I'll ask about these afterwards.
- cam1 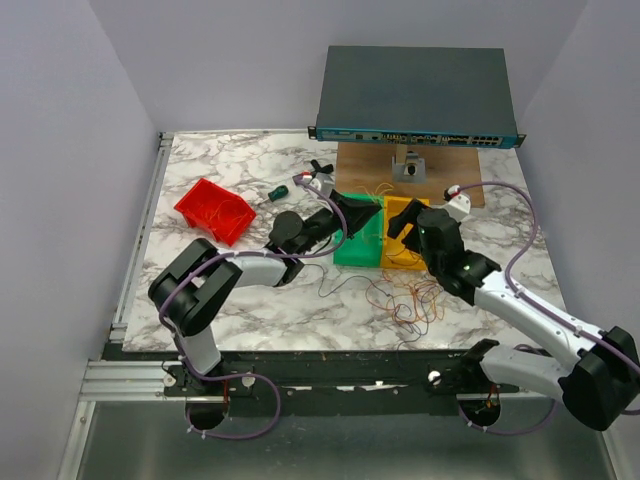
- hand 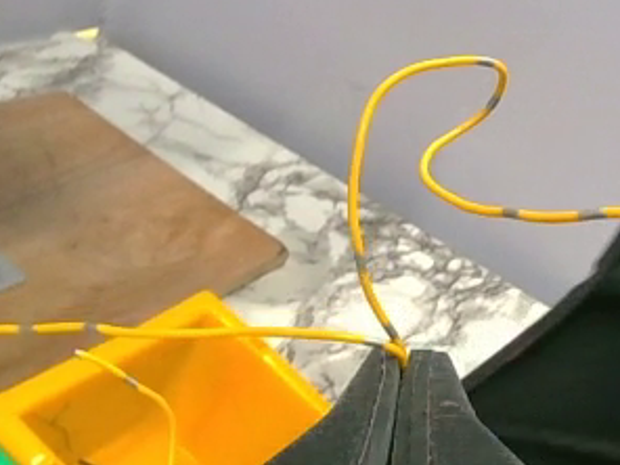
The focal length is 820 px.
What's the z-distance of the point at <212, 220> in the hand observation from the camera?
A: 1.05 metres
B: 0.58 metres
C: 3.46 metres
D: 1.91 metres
B
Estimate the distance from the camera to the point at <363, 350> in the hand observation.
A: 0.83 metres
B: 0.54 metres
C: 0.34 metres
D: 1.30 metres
B
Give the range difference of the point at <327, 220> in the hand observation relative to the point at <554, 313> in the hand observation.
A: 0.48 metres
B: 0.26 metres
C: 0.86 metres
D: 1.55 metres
A
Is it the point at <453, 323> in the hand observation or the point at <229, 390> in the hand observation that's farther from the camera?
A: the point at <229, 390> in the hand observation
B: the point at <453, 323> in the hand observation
B
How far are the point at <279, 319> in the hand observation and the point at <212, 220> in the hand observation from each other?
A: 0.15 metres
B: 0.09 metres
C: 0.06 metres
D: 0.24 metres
B
